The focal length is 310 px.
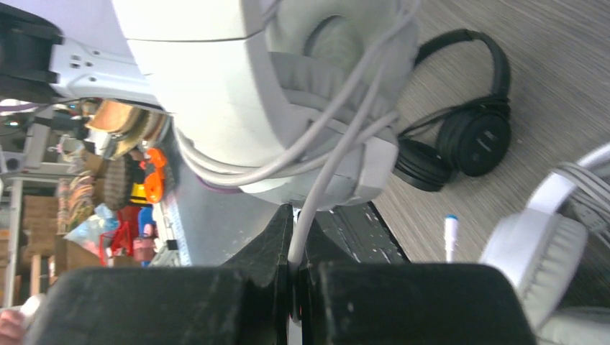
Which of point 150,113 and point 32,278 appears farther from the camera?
point 32,278

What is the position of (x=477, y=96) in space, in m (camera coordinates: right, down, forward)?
(0.197, -0.089, 0.345)

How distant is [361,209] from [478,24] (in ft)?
0.86

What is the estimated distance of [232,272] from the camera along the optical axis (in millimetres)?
34

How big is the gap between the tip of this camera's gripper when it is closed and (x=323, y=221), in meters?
0.33

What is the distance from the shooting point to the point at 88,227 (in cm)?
274.4

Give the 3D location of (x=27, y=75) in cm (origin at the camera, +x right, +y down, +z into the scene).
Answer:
(-31.3, -11.6, 35.3)

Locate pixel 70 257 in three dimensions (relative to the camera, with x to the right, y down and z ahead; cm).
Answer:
(-214.0, 75.4, 285.0)

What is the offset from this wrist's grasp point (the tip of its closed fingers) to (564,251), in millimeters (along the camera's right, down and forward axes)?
(186, 34, 64)

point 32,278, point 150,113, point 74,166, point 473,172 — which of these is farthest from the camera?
point 74,166

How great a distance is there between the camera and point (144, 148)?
2.916 feet

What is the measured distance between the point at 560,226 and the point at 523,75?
17.2 cm

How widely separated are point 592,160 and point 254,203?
0.48 meters

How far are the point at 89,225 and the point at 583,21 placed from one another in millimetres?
3325

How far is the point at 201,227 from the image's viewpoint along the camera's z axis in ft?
2.36

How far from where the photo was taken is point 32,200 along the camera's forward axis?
321.7 centimetres

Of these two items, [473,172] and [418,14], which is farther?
[418,14]

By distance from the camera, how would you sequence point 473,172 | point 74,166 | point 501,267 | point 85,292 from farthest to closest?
1. point 74,166
2. point 473,172
3. point 501,267
4. point 85,292

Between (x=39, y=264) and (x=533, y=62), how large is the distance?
12.340 ft

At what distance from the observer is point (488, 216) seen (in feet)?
1.07

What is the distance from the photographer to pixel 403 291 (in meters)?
0.03

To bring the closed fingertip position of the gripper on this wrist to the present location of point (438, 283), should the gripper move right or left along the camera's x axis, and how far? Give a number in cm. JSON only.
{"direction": "right", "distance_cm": 1.8}

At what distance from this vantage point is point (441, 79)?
0.38m

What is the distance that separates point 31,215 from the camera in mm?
3107

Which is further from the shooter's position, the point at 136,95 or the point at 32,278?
the point at 32,278

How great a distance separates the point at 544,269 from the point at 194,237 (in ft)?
2.23

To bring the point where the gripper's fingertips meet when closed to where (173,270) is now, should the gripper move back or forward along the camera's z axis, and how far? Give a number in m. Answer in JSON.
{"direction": "back", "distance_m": 0.115}
